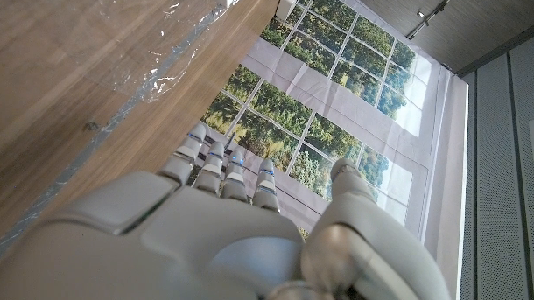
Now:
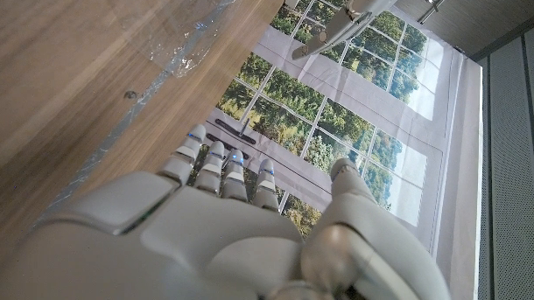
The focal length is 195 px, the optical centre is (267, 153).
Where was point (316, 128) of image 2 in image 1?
[303, 143]
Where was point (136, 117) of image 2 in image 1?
[100, 145]
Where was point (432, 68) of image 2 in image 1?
[420, 85]
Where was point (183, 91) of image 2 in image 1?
[159, 112]
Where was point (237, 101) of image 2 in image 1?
[223, 114]
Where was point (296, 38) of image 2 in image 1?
[286, 50]
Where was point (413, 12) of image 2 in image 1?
[405, 25]
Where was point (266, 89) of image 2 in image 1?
[253, 102]
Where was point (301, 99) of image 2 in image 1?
[289, 113]
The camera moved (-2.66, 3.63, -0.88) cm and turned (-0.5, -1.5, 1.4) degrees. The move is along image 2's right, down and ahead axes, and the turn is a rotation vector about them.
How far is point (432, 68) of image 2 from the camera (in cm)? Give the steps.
Match in image 1: (420, 85)
Lens distortion: small, but non-square pixels can throw off triangulation
Depth ≈ 80.8 cm
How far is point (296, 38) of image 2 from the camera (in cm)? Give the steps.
Match in image 1: (286, 50)
Lens distortion: small, but non-square pixels can throw off triangulation
Depth ≈ 70.6 cm
